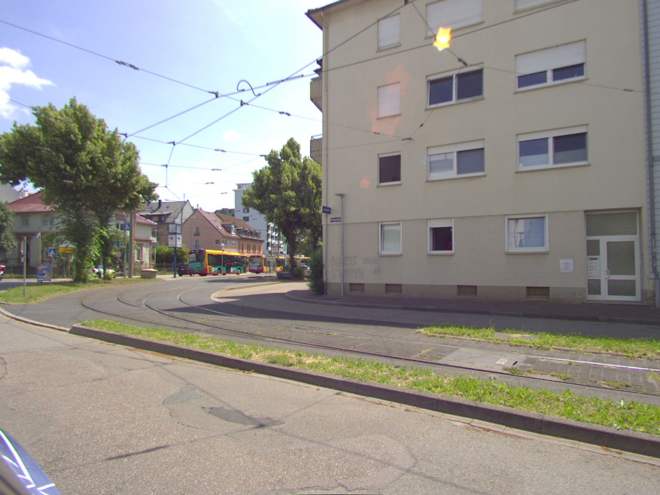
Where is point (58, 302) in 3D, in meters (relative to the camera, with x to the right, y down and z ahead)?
(-11.90, 2.34, 18.35)

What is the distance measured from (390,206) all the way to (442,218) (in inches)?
93.8

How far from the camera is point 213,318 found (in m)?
12.0

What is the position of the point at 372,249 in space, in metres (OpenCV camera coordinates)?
(1.91, 0.09, 18.31)

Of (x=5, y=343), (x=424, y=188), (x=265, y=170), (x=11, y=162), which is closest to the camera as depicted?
(x=5, y=343)

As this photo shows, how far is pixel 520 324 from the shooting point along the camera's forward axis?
11.3 metres

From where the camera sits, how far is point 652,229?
43.4 feet

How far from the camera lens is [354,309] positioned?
629 inches

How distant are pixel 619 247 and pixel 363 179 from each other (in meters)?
10.2

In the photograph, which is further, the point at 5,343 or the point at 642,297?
the point at 642,297

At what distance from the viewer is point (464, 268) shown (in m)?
16.3

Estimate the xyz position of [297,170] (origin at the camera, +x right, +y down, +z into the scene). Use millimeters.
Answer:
(-3276, -7631, 42174)

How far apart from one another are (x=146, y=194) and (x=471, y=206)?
25604 millimetres

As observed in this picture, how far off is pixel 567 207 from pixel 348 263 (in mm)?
9019

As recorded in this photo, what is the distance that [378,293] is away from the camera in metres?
18.1

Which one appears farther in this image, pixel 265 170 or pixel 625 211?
pixel 265 170

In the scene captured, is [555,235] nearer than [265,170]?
Yes

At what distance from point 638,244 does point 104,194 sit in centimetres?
3013

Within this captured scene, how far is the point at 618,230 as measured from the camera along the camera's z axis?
14.3 metres

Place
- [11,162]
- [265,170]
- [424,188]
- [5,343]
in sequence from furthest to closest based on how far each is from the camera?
[265,170], [11,162], [424,188], [5,343]

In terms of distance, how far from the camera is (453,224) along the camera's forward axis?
16.6m

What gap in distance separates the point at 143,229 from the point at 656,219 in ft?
198

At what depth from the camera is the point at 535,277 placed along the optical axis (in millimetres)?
14956
